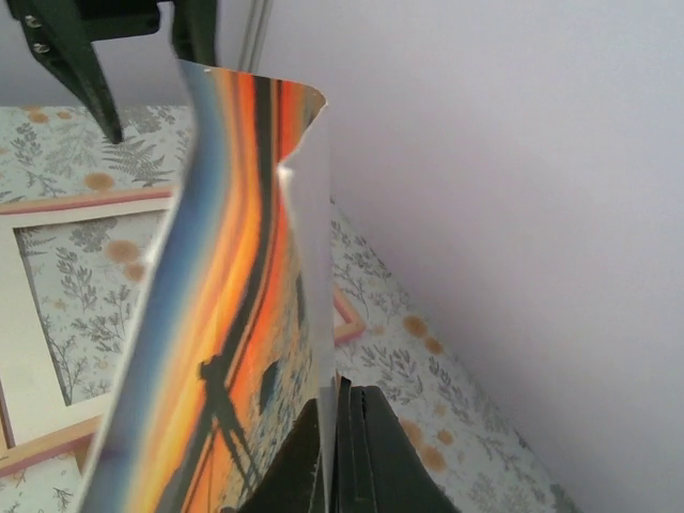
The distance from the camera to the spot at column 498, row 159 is 0.587 m.
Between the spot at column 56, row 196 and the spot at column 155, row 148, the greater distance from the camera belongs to the spot at column 155, row 148.
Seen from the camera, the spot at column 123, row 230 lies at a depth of 0.632 m.
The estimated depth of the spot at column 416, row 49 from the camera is 0.651 m.
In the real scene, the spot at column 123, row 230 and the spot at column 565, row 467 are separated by 0.673 m, point to point.
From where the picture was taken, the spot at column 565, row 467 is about 0.596 m away.
